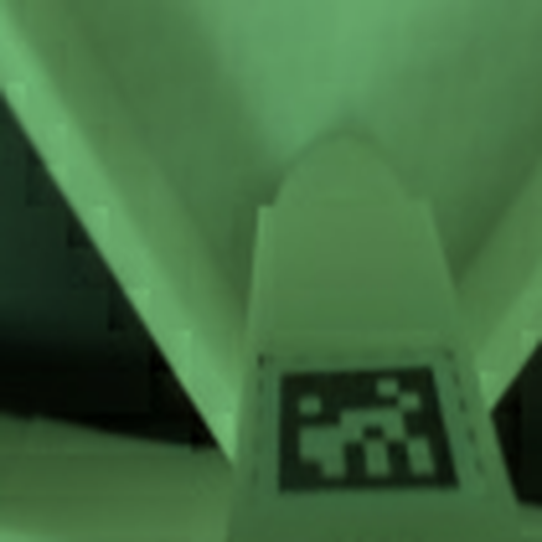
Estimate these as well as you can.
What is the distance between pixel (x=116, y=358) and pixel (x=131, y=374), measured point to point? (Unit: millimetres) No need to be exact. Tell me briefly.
Around 4 millimetres.
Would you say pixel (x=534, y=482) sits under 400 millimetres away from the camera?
yes
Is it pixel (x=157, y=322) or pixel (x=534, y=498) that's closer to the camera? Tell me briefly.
Looks like pixel (x=157, y=322).
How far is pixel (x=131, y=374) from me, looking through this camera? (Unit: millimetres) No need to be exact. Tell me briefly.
Estimated at 190 millimetres.
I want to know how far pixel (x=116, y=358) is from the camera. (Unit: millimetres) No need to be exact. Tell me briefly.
About 189 millimetres from the camera.
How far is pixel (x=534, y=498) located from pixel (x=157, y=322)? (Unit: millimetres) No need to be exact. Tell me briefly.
Estimated: 92 millimetres.
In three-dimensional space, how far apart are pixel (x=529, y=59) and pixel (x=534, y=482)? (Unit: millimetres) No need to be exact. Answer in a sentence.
I get 57 millimetres.
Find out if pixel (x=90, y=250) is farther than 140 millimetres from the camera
yes
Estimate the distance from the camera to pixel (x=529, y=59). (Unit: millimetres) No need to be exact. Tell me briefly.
Approximately 168 millimetres.
